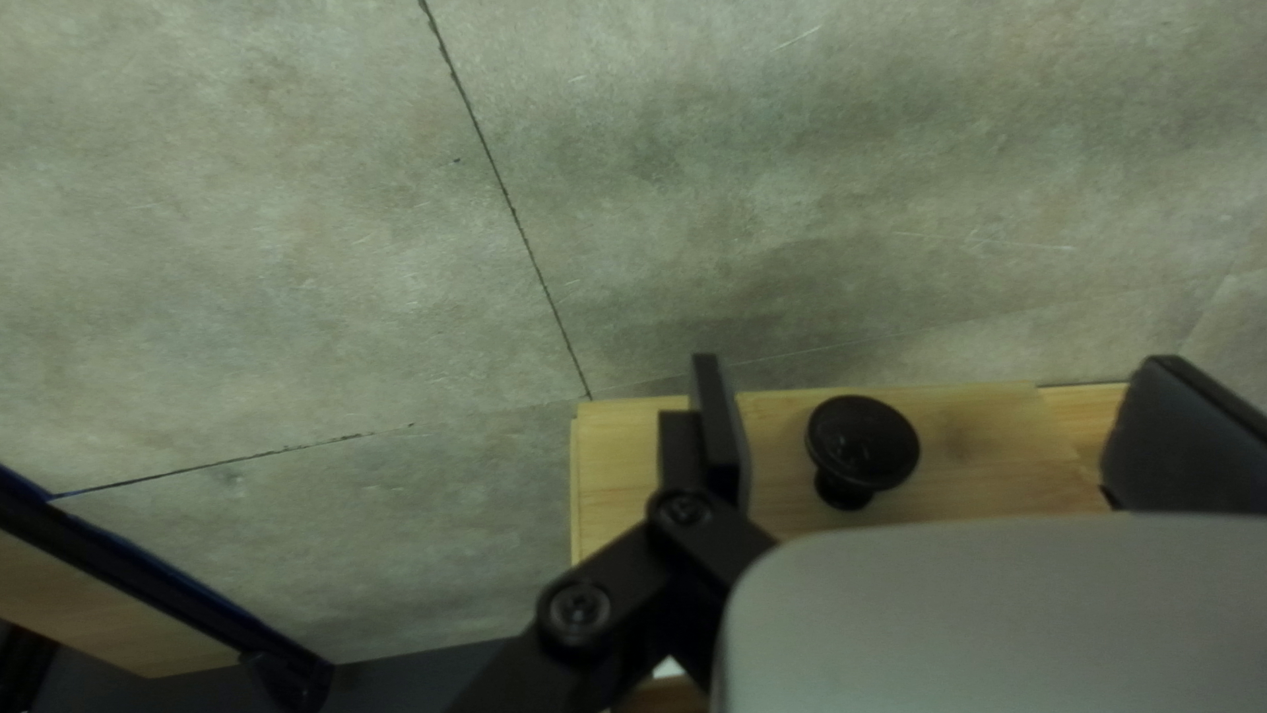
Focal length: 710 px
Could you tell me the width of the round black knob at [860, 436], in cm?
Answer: About 3.0 cm
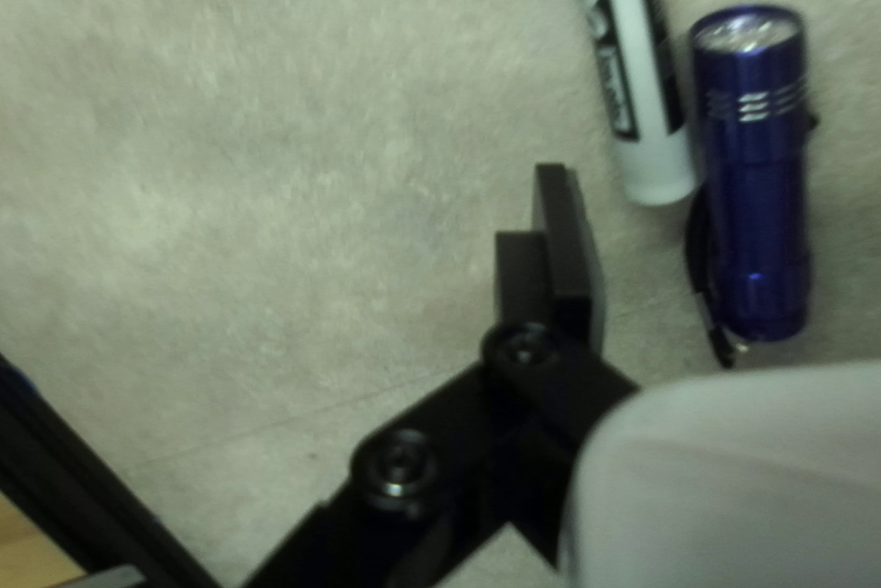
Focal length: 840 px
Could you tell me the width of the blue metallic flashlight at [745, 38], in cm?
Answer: About 2.2 cm
